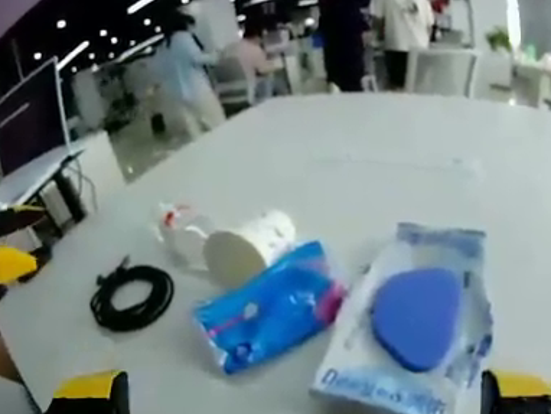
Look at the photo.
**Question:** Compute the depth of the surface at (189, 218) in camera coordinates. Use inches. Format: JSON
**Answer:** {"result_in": 14.0}

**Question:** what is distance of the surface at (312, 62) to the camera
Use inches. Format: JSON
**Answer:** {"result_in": 167.9}

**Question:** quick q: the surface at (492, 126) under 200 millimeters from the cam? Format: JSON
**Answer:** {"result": false}

